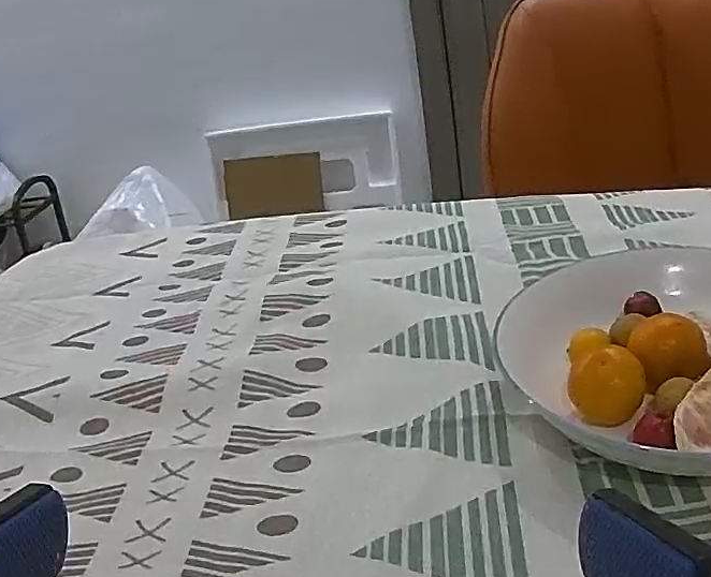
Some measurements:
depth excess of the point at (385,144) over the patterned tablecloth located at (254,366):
1.42 metres.
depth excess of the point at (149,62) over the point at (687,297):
1.46 metres.
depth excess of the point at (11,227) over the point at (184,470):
1.63 metres.
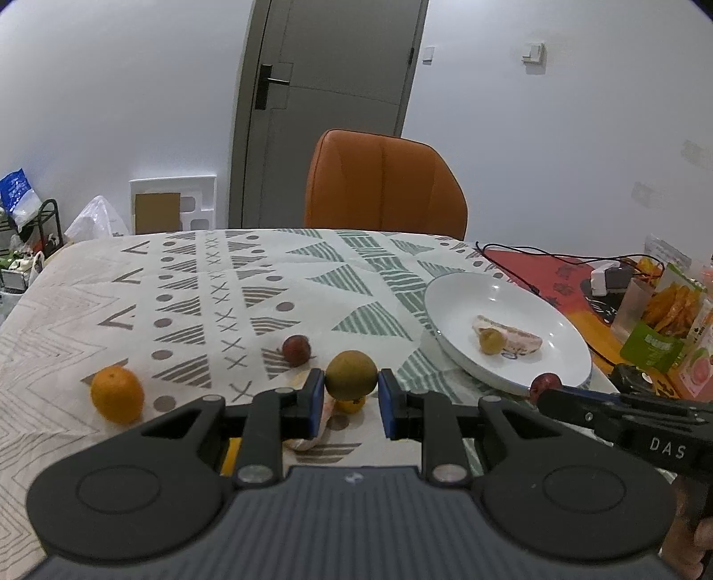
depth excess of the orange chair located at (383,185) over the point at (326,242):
0.33 metres.
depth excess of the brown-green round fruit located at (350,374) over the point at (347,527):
0.09 metres.
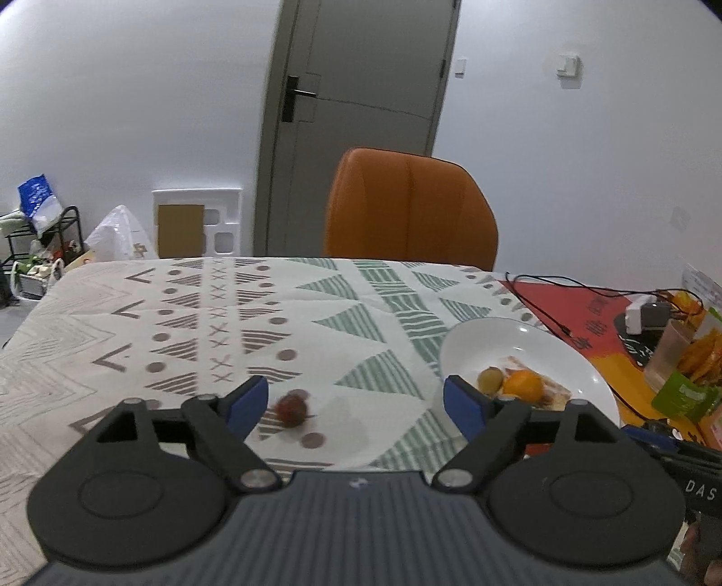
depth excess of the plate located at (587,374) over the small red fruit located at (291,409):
0.07 metres.
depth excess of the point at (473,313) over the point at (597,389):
0.15 metres.
